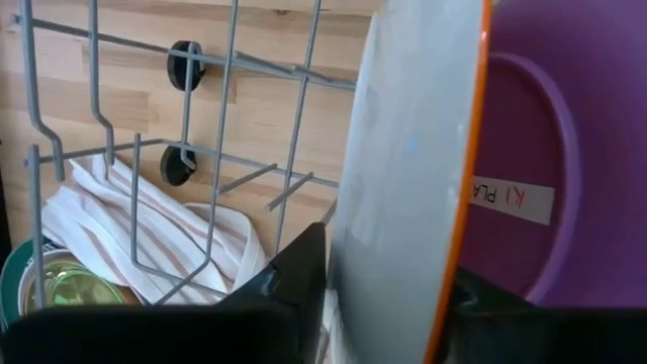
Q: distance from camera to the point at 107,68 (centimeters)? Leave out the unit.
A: 34.7
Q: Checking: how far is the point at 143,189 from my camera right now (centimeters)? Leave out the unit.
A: 34.0
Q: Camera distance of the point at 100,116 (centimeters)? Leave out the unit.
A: 36.0
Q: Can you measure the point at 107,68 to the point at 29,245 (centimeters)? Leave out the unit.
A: 24.1
